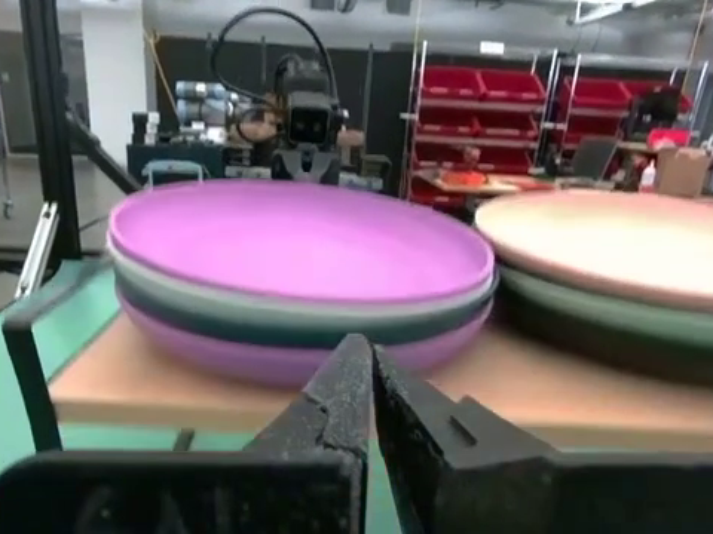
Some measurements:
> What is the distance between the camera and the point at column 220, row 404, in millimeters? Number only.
179
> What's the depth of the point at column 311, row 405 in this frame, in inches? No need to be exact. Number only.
3
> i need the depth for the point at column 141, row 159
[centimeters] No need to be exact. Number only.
242
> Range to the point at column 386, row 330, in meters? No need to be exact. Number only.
0.17
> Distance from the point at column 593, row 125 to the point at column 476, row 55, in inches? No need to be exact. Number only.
39
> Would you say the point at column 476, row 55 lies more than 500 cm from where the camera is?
no
